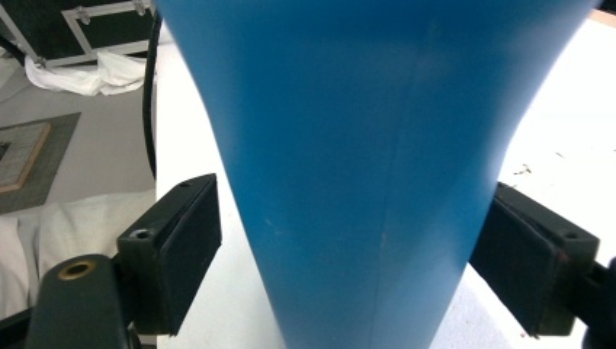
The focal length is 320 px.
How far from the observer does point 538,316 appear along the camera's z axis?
69 millimetres

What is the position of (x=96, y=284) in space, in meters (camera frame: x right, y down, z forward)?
(-0.039, 0.020, 0.058)

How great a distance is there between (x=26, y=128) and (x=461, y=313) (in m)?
1.884

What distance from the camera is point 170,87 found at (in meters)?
0.328

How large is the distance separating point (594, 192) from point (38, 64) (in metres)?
2.242

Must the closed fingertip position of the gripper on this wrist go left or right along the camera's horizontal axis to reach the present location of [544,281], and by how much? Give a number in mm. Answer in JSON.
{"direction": "right", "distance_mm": 42}

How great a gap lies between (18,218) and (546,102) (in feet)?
1.803

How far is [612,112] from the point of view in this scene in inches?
9.82

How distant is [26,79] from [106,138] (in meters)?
0.973

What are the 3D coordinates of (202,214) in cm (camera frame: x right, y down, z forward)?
(-2.9, 1.1, 8.6)

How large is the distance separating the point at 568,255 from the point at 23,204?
4.983 feet

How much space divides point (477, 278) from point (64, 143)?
168.2cm

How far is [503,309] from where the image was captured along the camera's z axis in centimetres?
15.1

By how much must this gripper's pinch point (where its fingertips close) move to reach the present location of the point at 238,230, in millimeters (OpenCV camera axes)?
(-51, 28, 83)

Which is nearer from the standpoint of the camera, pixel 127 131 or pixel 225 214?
pixel 225 214

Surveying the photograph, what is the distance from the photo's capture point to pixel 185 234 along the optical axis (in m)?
0.076

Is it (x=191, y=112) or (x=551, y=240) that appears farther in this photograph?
(x=191, y=112)

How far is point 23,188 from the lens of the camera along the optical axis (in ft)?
3.902

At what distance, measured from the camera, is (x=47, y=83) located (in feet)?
5.528

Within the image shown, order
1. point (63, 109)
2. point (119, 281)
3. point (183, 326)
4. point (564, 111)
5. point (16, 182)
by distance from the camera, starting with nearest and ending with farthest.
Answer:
point (119, 281) → point (183, 326) → point (564, 111) → point (16, 182) → point (63, 109)

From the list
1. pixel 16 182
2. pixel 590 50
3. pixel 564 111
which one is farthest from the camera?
pixel 16 182

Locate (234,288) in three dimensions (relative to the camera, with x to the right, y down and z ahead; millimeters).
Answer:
(-39, 61, 169)

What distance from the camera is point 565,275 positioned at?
0.212 ft

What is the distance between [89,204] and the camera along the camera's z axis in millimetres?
378

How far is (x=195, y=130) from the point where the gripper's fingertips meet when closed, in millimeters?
197

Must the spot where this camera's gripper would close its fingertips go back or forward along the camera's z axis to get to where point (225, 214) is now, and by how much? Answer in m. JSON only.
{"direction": "forward", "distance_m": 0.093}

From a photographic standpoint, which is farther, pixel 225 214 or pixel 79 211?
pixel 79 211
